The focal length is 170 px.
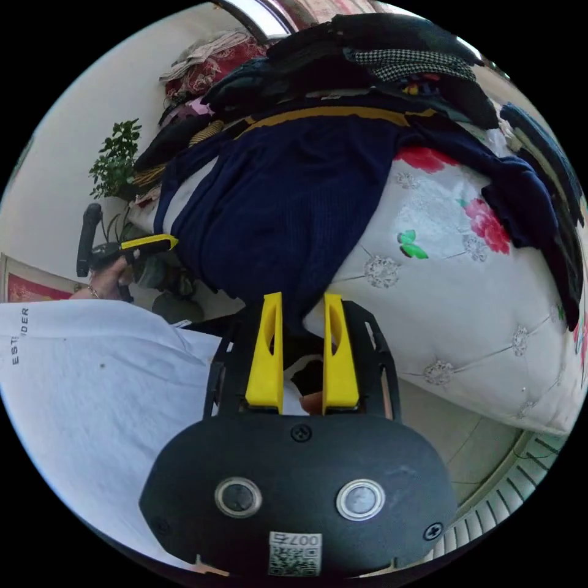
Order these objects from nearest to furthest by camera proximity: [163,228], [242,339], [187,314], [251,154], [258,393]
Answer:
[258,393], [242,339], [251,154], [163,228], [187,314]

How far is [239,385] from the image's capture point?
6.4 centimetres

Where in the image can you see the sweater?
(294, 184)

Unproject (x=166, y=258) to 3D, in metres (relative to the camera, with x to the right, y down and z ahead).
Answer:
(-0.964, -0.309, 1.048)

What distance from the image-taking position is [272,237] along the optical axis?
0.210 meters

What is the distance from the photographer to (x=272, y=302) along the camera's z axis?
107mm

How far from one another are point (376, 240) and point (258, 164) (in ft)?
0.856

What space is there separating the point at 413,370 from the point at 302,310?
0.134 meters

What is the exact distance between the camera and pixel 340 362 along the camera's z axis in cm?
7.2

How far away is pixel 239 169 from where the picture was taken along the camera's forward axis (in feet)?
0.903

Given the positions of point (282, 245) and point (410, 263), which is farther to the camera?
point (282, 245)

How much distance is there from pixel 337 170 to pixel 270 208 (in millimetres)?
109

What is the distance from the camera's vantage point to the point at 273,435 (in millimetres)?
43

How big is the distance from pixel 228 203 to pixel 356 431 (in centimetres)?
33.1

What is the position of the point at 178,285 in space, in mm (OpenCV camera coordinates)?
(-933, -121, 1184)

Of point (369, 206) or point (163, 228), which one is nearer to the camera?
point (369, 206)

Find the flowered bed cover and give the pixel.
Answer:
[459, 294]

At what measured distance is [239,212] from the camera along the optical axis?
0.242 meters

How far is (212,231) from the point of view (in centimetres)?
25.7
